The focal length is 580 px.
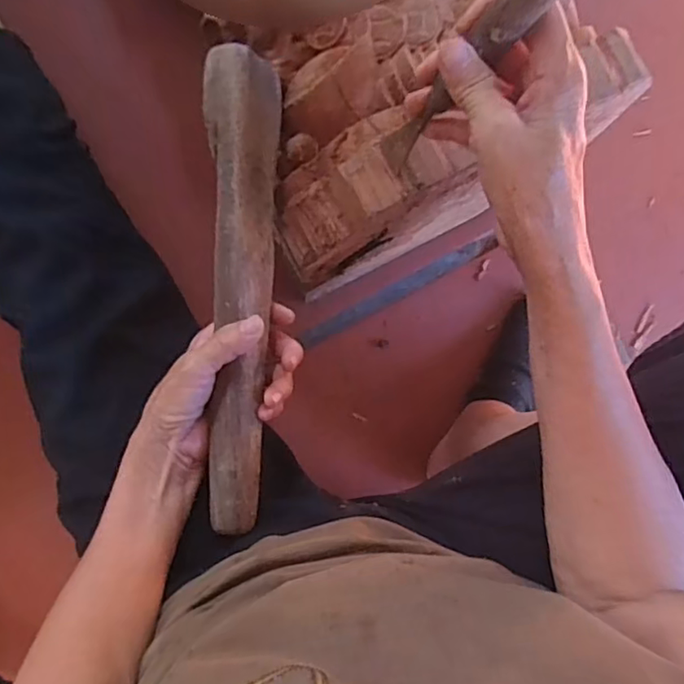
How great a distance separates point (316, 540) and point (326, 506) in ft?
0.212

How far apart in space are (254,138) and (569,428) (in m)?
0.280

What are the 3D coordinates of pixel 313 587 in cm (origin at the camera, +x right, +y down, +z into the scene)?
(-1.6, 13.6, 30.3)

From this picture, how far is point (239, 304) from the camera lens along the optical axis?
16.03 inches

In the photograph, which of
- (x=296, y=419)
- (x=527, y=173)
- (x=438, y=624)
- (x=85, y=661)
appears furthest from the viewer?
(x=296, y=419)

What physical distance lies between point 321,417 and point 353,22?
35.8 cm

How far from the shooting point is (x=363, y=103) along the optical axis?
1.429 ft

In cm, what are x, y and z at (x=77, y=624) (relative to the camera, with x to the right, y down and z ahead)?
(-16.7, 17.9, 34.3)

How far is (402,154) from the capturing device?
0.401 metres

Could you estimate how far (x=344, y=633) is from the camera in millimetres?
276

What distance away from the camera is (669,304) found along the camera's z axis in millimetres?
658

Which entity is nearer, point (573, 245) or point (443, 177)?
point (573, 245)

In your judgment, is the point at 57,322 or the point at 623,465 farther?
the point at 57,322

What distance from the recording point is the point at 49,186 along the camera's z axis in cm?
45.3

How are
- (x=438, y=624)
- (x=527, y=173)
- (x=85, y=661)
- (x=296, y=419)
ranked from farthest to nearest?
1. (x=296, y=419)
2. (x=85, y=661)
3. (x=527, y=173)
4. (x=438, y=624)

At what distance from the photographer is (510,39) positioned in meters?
0.307

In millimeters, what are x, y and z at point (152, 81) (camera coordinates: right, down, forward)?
(-191, -257, 617)

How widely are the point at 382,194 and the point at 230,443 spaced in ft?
0.663

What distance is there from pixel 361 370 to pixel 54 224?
0.323 m

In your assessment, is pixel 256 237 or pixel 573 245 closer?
pixel 573 245

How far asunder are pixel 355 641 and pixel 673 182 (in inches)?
24.44

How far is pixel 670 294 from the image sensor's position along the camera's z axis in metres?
0.661

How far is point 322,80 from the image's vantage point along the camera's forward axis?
0.434m
